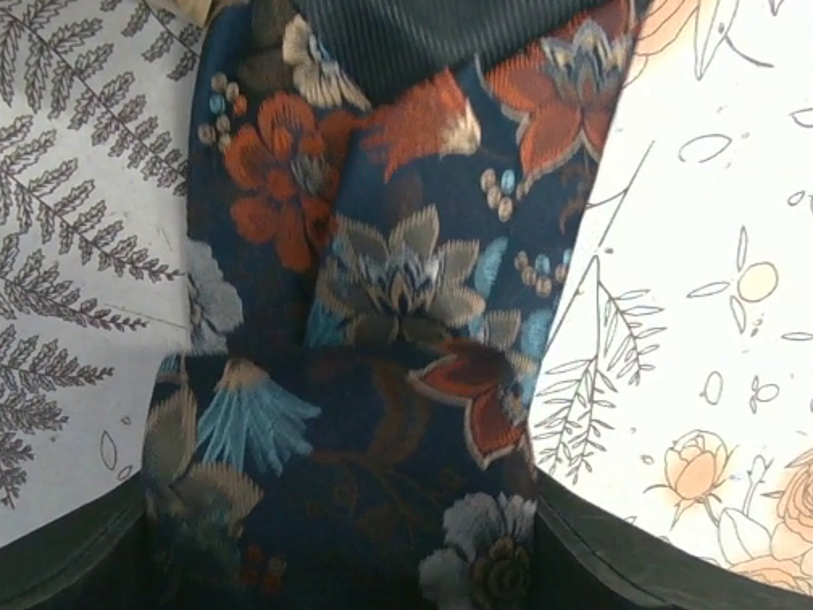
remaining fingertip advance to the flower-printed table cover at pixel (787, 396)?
Approximately 17 millimeters
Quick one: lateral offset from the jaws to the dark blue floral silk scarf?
7 millimeters to the right
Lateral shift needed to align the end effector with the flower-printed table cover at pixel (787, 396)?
104 millimeters to the right
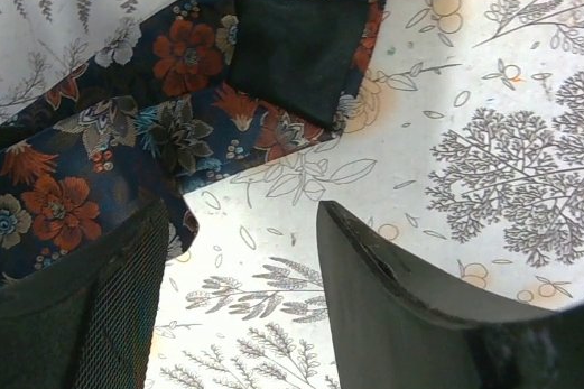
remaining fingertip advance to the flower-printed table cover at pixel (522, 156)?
Approximately 41 millimeters
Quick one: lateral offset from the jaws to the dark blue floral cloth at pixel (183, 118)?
25 millimeters to the left
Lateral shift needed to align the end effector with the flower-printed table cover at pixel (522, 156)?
112 millimeters to the right
